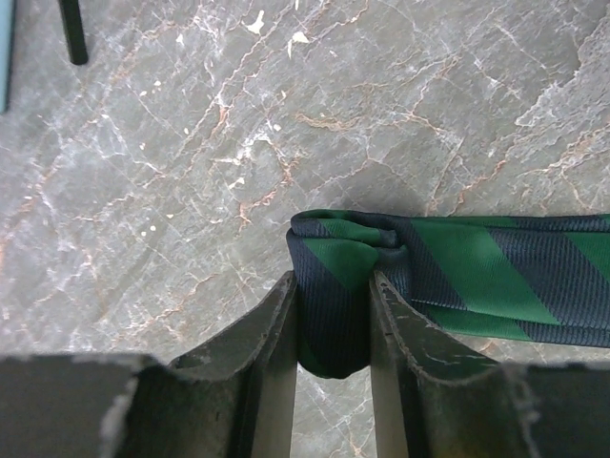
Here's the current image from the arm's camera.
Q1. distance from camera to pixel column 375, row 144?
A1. About 17.7 cm

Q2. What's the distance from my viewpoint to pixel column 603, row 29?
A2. About 14.0 cm

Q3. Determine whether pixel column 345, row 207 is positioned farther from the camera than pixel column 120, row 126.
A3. No

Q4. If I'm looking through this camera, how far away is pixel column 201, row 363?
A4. About 7.4 cm

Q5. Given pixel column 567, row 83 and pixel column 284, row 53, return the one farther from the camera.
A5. Pixel column 284, row 53

